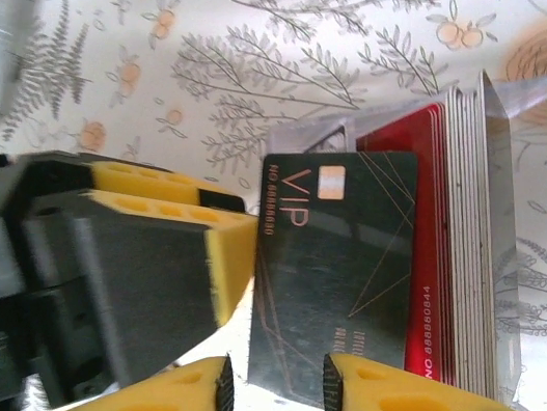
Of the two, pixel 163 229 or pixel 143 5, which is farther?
pixel 143 5

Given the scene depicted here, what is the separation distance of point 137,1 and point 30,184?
0.154 metres

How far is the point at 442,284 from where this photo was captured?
11.0 cm

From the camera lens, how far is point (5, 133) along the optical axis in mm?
270

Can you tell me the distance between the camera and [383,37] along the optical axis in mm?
188

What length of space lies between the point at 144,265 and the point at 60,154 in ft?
0.228

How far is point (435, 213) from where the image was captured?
113mm

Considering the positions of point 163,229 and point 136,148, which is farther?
point 136,148

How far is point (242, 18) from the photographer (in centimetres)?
21.5

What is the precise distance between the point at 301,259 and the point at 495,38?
0.128m

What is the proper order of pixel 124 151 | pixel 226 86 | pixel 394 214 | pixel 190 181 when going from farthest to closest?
pixel 124 151, pixel 226 86, pixel 190 181, pixel 394 214

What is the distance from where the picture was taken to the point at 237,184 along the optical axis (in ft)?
0.682

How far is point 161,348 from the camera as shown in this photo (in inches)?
4.79

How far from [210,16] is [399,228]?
6.55 inches

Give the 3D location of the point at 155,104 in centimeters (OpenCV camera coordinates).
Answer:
(-6.7, -5.7, 23.0)

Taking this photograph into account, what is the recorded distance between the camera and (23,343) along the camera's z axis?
105 millimetres

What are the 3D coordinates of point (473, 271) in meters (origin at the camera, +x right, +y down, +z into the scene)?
(0.053, 0.018, 0.107)

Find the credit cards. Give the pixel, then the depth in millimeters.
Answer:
(438, 271), 111 millimeters
